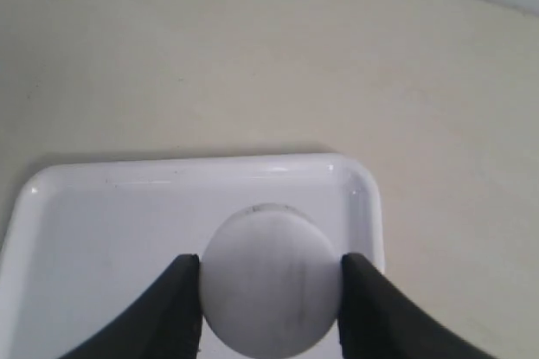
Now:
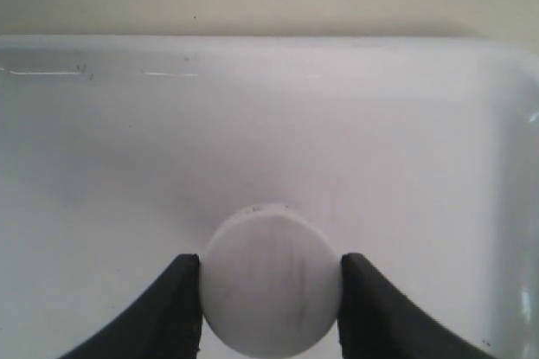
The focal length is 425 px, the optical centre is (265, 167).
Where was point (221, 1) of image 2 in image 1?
[194, 136]
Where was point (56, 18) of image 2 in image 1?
[89, 151]
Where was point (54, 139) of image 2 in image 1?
[93, 228]
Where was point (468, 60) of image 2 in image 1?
[331, 166]
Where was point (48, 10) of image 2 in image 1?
[83, 146]
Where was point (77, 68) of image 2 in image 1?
[106, 182]
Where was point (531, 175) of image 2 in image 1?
[364, 224]
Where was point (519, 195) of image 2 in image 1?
[359, 235]
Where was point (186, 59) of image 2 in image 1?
[176, 172]
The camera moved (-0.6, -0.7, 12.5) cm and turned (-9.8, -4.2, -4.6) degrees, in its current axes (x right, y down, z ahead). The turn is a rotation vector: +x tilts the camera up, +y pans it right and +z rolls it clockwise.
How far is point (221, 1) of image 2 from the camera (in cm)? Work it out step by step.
Same point in image 1: (194, 136)
Lens distortion: small
Corrected for the turn = (194, 136) rotated by (9.8, 4.2, 4.6) degrees = (230, 57)
Disparity in y = 57 − 1 = 56 px
Pixels from centre = 57 − 167 = -110 px
Depth = (focal length × move down − pixels from centre × move ahead) / disparity = (425 × (-0.7) − (-110) × 12.5) / 56 = (-297.5 − (-1375)) / 56 = 1077.5 / 56 = 19.2 cm
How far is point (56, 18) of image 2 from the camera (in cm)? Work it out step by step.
Same point in image 1: (89, 151)
Lens distortion: small
Corrected for the turn = (89, 151) rotated by (9.8, 4.2, 4.6) degrees = (126, 66)
Disparity in x = 126 − 56 = 70 px
Pixels from centre = 126 − 265 = -139 px
Depth = (focal length × move right − pixels from centre × move ahead) / disparity = (425 × (-0.6) − (-139) × 12.5) / 70 = (-255 − (-1737.5)) / 70 = 1482.5 / 70 = 21.2 cm
